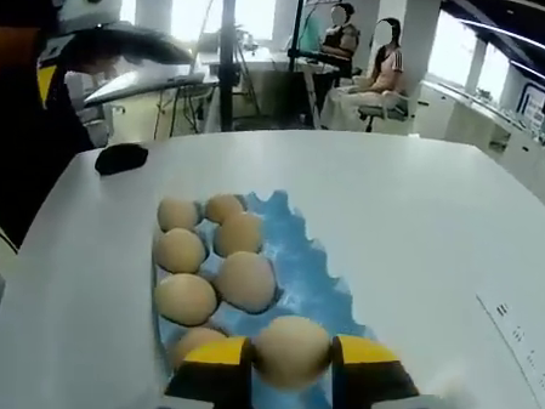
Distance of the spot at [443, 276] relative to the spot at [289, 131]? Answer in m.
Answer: approximately 0.402 m
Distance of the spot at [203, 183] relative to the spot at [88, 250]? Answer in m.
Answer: approximately 0.180 m
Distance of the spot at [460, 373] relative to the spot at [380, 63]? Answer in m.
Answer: approximately 2.282 m
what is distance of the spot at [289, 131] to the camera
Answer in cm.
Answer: approximately 52.2 cm
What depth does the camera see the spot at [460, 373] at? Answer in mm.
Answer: approximately 145 mm
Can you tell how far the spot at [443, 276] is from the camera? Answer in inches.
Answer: approximately 9.4 in
